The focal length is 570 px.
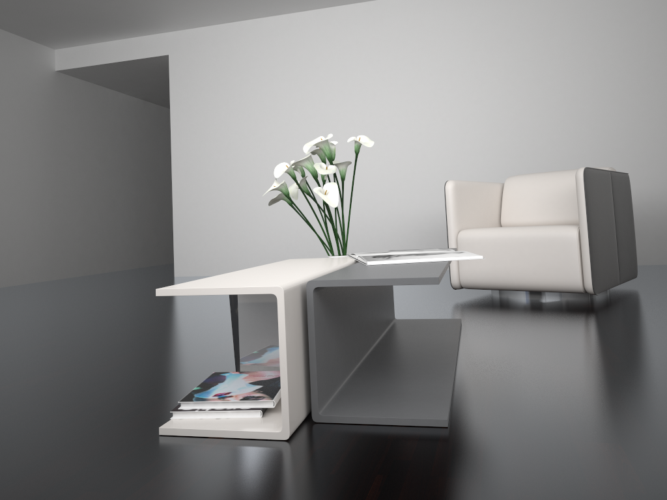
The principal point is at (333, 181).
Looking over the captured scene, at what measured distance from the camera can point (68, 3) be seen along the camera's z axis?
5.07 m

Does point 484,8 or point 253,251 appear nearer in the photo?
point 484,8

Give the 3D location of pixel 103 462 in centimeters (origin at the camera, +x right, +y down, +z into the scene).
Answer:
(-45, 55, 111)

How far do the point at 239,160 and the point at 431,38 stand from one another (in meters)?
2.15

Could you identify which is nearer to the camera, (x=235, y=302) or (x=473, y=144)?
(x=235, y=302)

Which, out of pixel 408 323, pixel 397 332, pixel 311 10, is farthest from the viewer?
pixel 311 10

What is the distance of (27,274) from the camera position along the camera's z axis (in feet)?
18.7

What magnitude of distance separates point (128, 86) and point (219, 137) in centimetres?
212

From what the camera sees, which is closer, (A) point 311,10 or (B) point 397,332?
(B) point 397,332

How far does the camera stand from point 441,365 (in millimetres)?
1662

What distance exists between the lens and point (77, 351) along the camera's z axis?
2.21m

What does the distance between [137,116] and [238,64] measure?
2.64m

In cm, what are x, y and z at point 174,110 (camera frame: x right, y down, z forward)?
(-161, -72, 583)

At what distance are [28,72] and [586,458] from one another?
6.26m

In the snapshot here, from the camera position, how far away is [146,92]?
24.4ft

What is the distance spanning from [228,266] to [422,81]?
2.54m

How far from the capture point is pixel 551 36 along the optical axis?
4882 mm

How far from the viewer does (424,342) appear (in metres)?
1.98

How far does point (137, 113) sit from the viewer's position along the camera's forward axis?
7.68 meters

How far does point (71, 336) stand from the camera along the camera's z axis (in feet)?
8.33

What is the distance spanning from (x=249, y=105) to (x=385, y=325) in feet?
12.3

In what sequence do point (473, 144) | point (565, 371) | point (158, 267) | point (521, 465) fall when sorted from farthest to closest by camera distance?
1. point (158, 267)
2. point (473, 144)
3. point (565, 371)
4. point (521, 465)

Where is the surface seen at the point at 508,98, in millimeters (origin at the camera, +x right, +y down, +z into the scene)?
(1509, -713, 4949)
